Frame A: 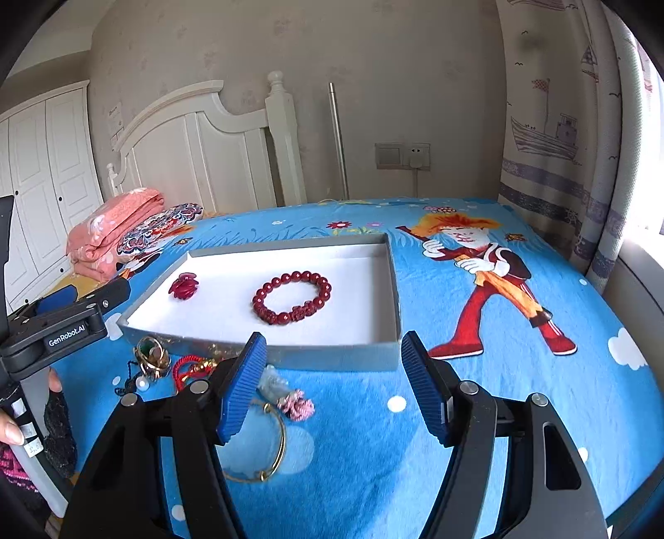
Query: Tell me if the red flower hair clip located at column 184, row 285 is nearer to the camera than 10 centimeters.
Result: no
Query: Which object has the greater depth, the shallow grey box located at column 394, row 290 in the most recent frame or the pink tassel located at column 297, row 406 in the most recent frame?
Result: the shallow grey box
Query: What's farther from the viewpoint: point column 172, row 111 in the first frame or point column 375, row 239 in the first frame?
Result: point column 172, row 111 in the first frame
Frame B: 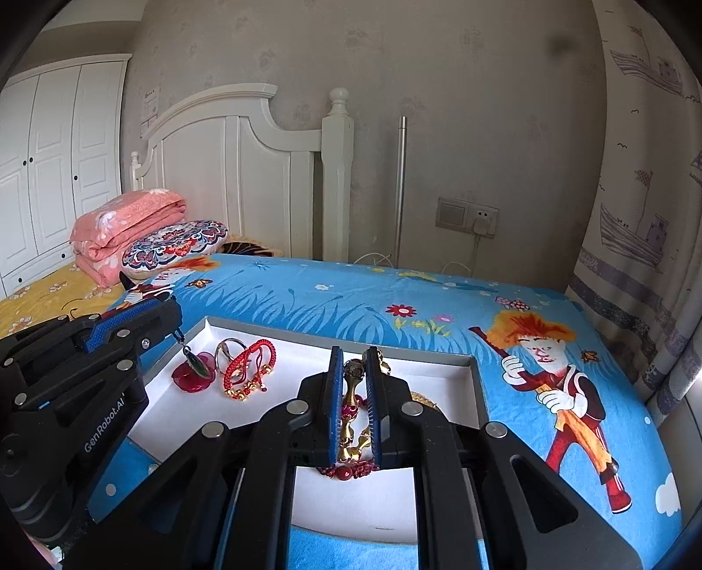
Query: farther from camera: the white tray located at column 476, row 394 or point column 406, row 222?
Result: point column 406, row 222
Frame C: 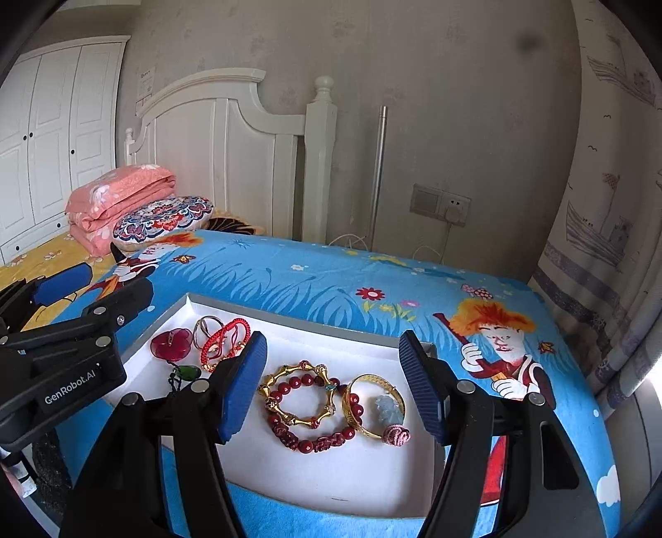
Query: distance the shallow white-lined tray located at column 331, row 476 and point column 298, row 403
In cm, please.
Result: about 7 centimeters
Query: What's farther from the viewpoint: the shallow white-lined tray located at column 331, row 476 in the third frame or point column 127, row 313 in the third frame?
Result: the shallow white-lined tray located at column 331, row 476 in the third frame
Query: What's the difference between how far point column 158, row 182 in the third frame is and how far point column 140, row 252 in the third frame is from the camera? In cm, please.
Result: about 54 centimeters
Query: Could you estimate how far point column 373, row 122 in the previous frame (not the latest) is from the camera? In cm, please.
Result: about 68 centimeters
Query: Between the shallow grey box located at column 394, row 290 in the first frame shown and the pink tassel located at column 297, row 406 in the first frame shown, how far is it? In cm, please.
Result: about 12 centimeters
